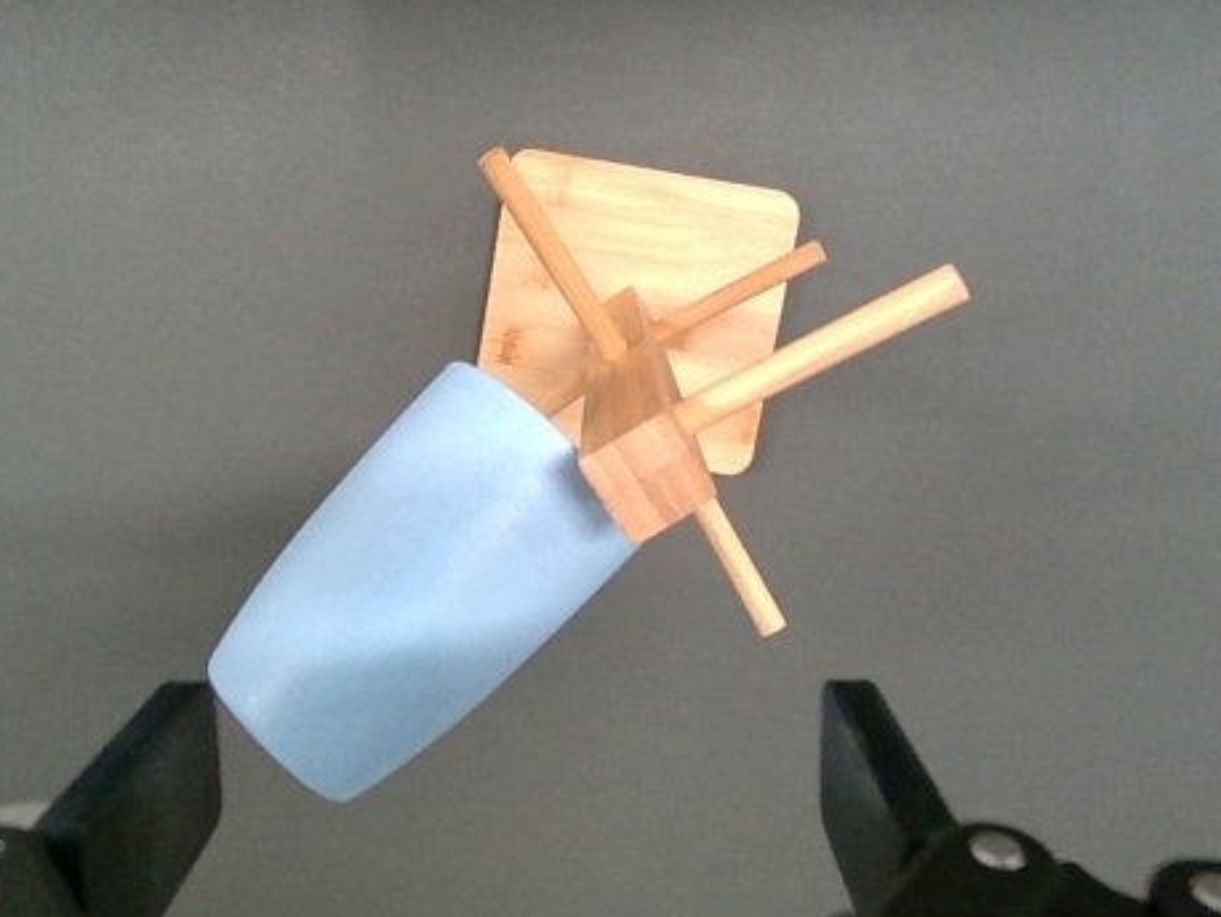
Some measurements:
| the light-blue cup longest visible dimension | 0.108m. |
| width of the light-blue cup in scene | 0.068m. |
